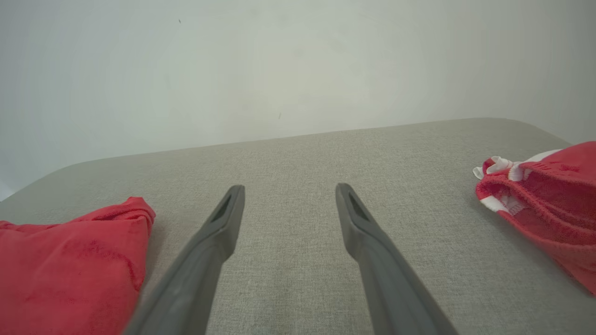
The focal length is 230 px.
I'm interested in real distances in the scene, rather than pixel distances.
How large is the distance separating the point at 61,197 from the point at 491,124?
73.6cm

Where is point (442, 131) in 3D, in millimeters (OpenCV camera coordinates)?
(245, -91, 383)

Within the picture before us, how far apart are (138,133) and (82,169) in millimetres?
246

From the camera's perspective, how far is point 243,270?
0.198 metres

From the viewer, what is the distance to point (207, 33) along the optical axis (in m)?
0.527

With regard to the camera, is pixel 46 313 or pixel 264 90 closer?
pixel 46 313

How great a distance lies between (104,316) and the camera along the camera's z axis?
0.162 m

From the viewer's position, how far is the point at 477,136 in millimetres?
355

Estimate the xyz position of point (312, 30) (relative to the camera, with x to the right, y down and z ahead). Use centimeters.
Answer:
(3.2, -35.0, 50.8)

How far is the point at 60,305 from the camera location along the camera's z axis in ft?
0.506

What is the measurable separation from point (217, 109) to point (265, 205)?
1.508 ft

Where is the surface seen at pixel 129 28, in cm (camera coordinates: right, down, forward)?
(-40.7, -38.0, 53.0)

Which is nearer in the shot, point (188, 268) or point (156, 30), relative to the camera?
point (188, 268)

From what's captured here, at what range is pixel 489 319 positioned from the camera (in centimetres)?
14.6

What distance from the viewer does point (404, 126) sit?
16.92 inches

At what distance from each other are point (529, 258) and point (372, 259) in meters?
0.191

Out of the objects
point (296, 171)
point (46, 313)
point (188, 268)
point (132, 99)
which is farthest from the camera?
point (132, 99)

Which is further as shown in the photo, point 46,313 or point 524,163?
point 524,163

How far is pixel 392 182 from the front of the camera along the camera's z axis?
0.885ft

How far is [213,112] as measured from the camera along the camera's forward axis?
0.623 m

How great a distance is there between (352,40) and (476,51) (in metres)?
0.280

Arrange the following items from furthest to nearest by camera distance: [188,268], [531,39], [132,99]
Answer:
[132,99] > [531,39] > [188,268]

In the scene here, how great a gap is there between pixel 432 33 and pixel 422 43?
26 millimetres
